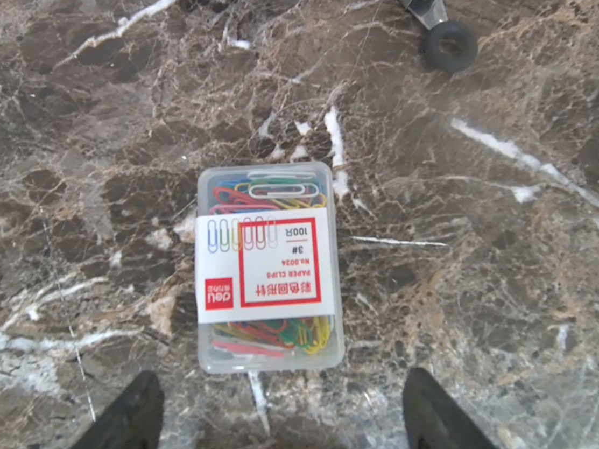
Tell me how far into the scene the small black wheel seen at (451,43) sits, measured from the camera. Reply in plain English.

The z-distance from the camera to the small black wheel seen at (451,43) is 165 millimeters.

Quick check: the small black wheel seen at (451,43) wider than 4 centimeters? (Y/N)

N

